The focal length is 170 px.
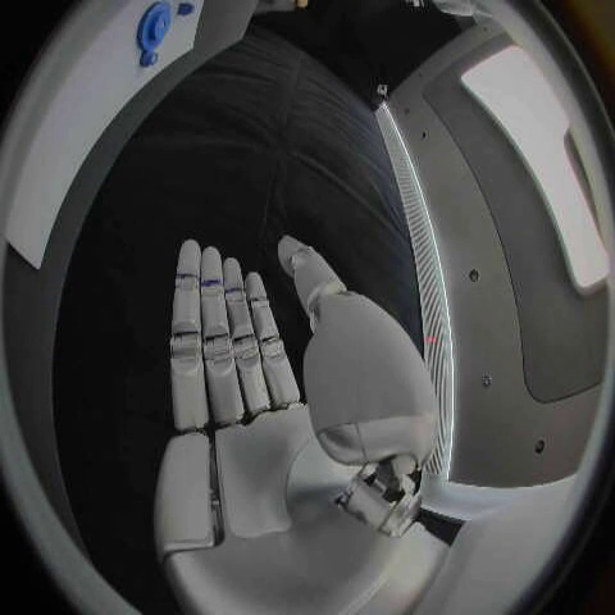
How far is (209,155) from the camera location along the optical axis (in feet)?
1.91

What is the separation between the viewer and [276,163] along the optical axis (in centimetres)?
73.1

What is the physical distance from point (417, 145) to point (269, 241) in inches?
83.06

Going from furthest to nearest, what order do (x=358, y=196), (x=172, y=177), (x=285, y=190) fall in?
(x=358, y=196) → (x=285, y=190) → (x=172, y=177)

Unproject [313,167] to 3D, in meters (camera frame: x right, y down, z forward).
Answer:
(0.058, -0.627, 0.838)

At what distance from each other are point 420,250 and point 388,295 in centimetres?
60.4

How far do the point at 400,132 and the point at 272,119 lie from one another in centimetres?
192.3

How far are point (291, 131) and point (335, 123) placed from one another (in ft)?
1.76

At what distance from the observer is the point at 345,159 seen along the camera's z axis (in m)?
1.00

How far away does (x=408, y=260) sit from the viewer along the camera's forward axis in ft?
3.59

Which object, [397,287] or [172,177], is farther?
[397,287]

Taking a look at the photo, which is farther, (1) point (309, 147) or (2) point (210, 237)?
(1) point (309, 147)

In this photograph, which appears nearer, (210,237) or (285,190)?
(210,237)

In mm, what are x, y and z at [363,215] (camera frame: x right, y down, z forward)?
(363, -444, 945)

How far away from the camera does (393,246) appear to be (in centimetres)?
103.5

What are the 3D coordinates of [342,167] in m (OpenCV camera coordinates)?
(0.260, -0.735, 0.965)

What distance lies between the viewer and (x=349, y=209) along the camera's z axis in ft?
2.94

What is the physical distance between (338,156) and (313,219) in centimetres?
56.1

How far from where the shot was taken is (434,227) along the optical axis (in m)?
1.25

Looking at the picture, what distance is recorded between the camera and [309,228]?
0.74 m

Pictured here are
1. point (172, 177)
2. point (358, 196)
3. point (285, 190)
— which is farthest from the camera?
point (358, 196)

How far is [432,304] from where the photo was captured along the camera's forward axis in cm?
109.4

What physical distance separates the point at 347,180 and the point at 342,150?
25.9 centimetres
